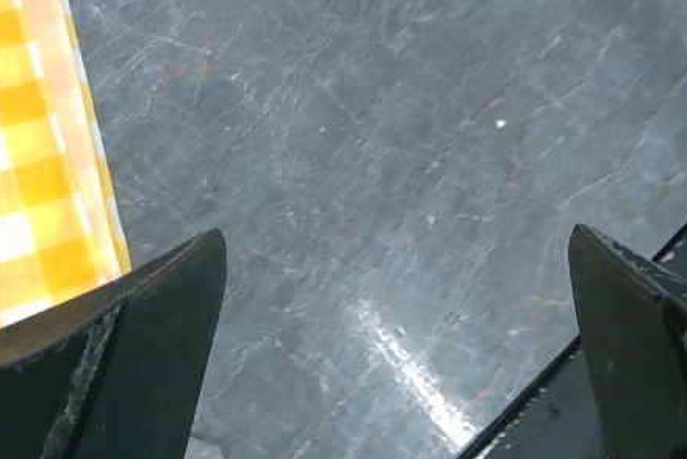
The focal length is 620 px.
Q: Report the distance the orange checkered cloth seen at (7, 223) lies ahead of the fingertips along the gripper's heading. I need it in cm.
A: 11.2
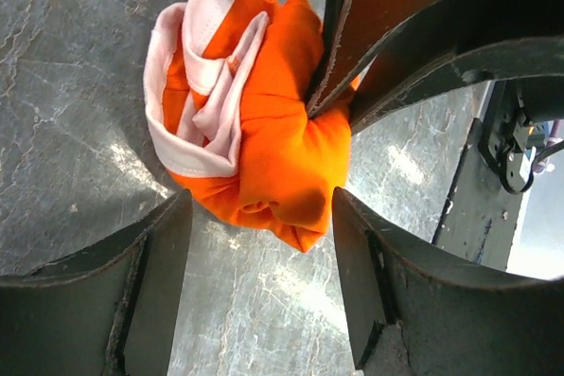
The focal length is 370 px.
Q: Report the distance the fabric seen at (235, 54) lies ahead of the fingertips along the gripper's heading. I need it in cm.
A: 5.3
